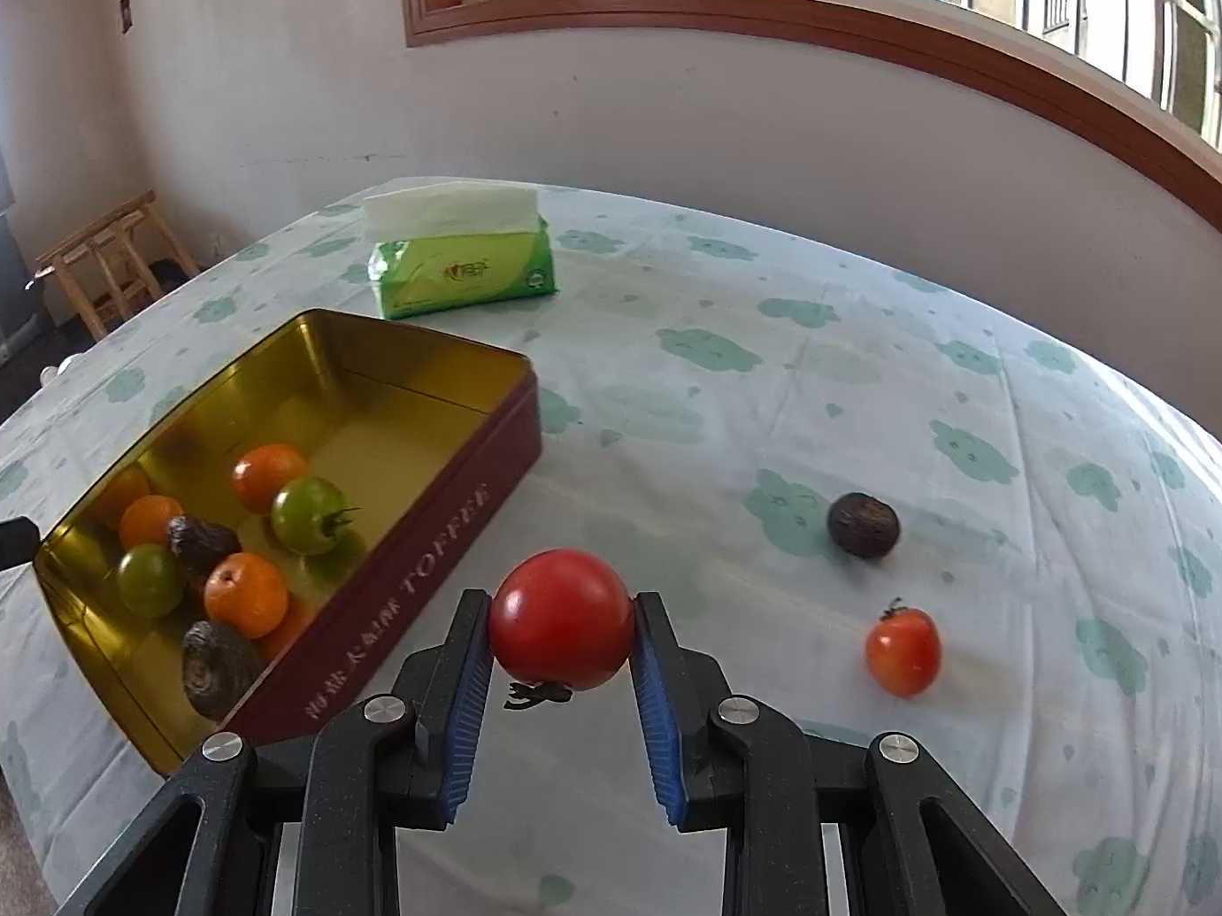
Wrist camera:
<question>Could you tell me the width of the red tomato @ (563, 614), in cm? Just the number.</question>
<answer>2.9</answer>
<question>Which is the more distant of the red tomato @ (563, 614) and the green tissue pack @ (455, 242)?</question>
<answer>green tissue pack</answer>
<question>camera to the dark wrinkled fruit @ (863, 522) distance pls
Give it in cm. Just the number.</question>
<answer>21.3</answer>
